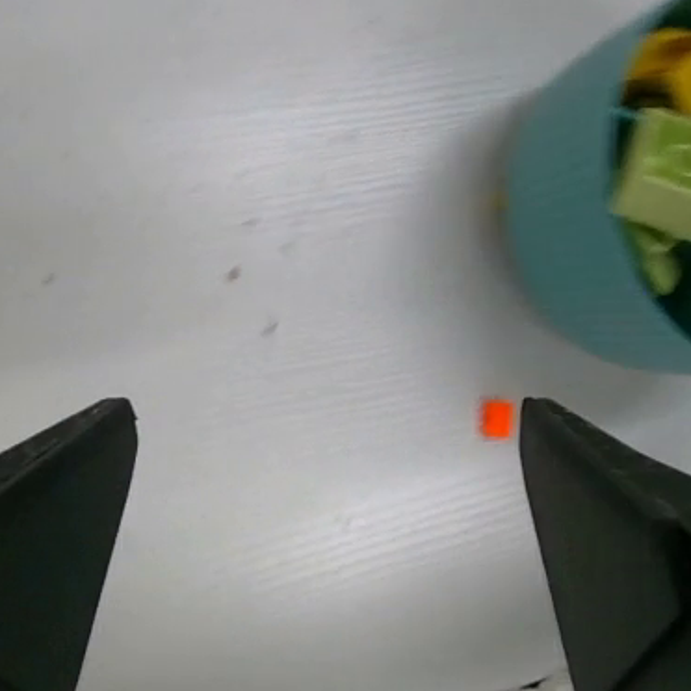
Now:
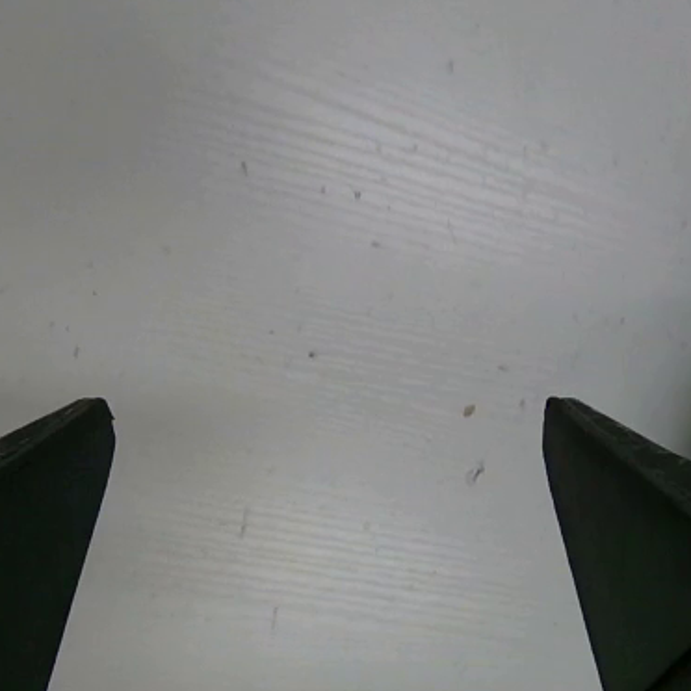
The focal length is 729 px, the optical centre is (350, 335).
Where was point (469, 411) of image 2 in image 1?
[234, 274]
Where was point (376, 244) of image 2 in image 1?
[65, 153]
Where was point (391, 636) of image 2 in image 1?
[257, 512]
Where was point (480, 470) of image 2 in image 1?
[272, 324]
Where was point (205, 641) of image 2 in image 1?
hidden
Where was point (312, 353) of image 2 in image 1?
[50, 277]
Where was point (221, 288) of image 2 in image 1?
out of view
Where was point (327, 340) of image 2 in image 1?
[59, 259]
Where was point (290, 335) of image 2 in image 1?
[19, 268]
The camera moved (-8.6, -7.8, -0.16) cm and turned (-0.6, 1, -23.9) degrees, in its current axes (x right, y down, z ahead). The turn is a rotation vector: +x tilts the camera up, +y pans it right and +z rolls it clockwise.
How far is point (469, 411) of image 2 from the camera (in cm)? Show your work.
Same point in image 1: (234, 274)
Lens distortion: small
Without the rotation = (234, 274) rotated by (0.6, -1, 23.9) degrees = (258, 222)
Disparity in x = 258 - 469 = -211 px
Pixels from centre = 258 - 350 = -92 px
Depth = (focal length * move right - pixels from centre * move ahead) / disparity = (729 * (-8.6) - (-92) * (-0.16)) / (-211) = (-6269.4 - 14.72) / (-211) = -6284.12 / (-211) = 29.8 cm
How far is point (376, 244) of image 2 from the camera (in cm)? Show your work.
Same point in image 1: (65, 153)
Lens distortion: small
Without the rotation = (65, 153) rotated by (0.6, -1, 23.9) degrees = (151, 40)
Disparity in x = 151 - 376 = -225 px
Pixels from centre = 151 - 350 = -199 px
Depth = (focal length * move right - pixels from centre * move ahead) / disparity = (729 * (-8.6) - (-199) * (-0.16)) / (-225) = (-6269.4 - 31.84) / (-225) = -6301.24 / (-225) = 28.0 cm
